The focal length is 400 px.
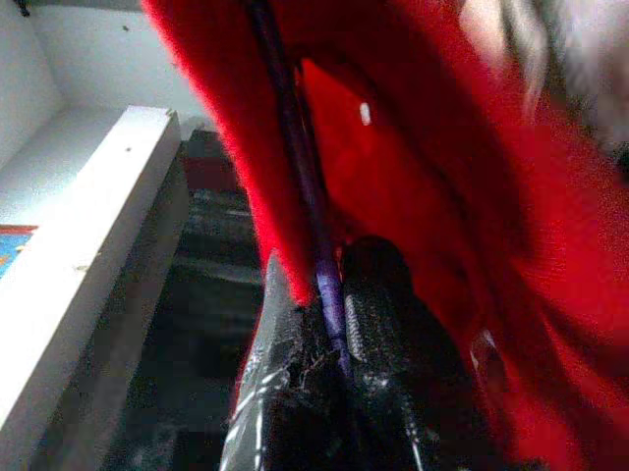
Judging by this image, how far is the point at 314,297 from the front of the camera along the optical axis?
7.0 centimetres

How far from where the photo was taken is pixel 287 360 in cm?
6.1

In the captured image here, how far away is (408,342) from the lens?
0.062 metres

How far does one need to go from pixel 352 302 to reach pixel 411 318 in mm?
10

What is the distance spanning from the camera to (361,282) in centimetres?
7.0

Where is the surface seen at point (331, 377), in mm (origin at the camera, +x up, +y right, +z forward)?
(-23, 3, 63)

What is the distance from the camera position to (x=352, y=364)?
0.063 meters

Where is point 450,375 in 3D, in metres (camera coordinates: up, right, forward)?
(-0.022, 0.020, 0.060)

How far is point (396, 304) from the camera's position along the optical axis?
6.7 cm

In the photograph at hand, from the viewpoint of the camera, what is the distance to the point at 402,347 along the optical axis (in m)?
0.061

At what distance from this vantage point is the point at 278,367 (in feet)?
0.197

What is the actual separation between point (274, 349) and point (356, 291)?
0.056 ft

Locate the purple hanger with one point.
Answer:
[299,168]
